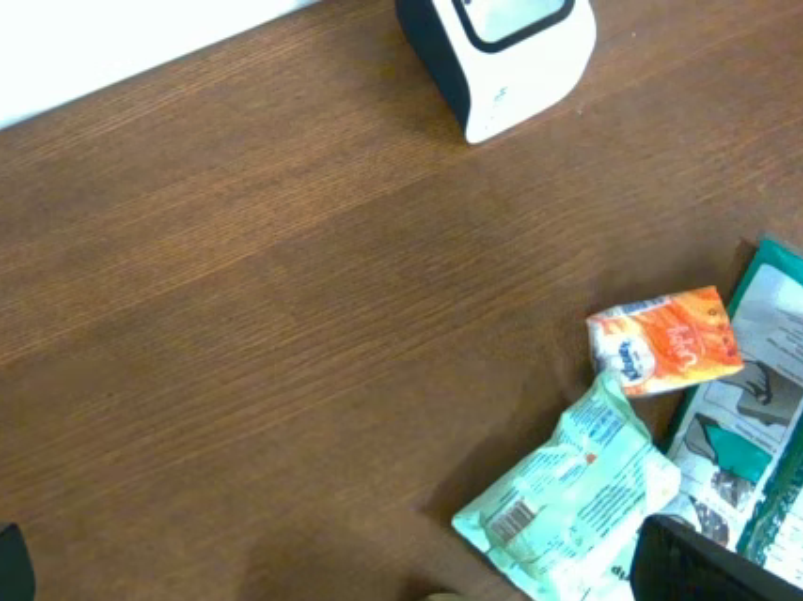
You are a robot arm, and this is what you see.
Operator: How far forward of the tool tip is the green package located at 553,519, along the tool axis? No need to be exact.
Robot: 19 centimetres
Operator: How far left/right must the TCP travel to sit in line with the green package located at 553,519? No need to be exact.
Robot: right 12 centimetres
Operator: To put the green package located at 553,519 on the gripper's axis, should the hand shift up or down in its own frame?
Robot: down
